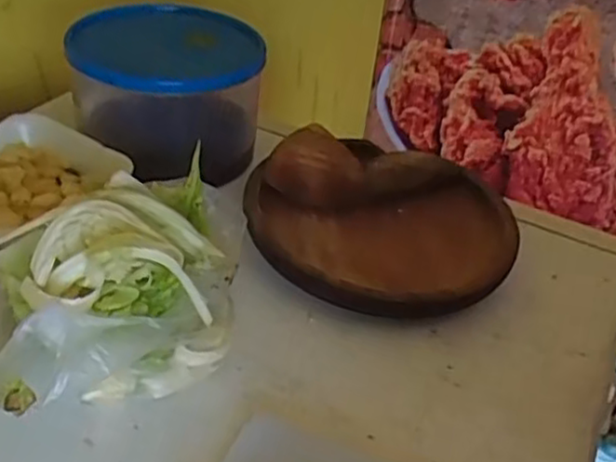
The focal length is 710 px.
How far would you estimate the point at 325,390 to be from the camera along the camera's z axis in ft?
1.321

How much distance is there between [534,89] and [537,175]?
0.201m

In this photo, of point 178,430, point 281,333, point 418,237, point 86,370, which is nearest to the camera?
point 86,370

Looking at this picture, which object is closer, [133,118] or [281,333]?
[281,333]

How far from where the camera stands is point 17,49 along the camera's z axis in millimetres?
662

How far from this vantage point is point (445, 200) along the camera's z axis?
20.51 inches

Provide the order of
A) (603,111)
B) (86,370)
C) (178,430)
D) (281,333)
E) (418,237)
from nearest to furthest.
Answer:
(86,370)
(178,430)
(281,333)
(418,237)
(603,111)

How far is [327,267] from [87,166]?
0.670ft

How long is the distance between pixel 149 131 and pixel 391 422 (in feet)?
0.963

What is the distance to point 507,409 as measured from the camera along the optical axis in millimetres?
411

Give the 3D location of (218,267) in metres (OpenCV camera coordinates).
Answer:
(-0.052, 0.021, 0.411)

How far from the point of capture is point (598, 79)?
144.0cm

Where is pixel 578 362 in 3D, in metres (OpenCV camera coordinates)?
(0.170, 0.082, 0.448)

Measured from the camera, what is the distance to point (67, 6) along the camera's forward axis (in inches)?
26.99

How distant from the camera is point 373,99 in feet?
5.356

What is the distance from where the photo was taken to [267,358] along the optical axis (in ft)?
1.362

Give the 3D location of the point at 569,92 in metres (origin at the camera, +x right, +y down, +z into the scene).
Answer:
(0.541, -0.287, 1.473)

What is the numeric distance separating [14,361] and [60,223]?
72 mm

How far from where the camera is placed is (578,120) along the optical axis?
1.494 m

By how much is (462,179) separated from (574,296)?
4.51 inches

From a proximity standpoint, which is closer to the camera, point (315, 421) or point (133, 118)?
point (315, 421)

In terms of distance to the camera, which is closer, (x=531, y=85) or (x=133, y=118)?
(x=133, y=118)

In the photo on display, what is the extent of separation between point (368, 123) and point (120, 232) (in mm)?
1352
